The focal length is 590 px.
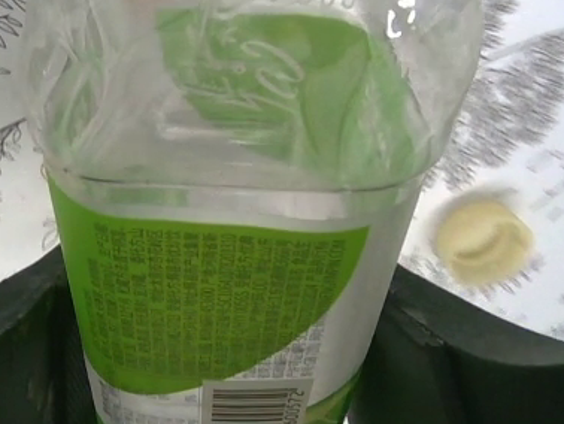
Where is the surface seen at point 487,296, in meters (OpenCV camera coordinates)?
(0.080, 0.033, 0.244)

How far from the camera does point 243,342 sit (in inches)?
3.28

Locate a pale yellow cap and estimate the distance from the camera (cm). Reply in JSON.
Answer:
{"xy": [484, 239], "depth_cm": 22.0}

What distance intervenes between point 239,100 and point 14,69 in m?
0.099

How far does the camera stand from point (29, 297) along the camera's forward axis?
0.284ft

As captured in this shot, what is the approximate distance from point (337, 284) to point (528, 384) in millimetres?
28

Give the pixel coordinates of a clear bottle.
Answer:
(237, 170)

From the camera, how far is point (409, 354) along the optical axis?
0.081 meters

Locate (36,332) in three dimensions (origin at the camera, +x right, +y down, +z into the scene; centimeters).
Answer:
(-3.5, 1.7, 8.1)

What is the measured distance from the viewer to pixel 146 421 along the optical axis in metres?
0.095

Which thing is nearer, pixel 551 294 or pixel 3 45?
pixel 3 45

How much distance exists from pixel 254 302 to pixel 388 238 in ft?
0.064

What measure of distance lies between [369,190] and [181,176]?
0.074ft

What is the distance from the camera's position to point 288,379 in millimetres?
90

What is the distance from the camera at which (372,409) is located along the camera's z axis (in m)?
0.101

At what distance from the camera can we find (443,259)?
223 mm

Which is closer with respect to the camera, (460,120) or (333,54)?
(333,54)

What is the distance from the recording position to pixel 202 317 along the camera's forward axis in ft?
0.261

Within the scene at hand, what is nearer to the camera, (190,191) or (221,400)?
(190,191)
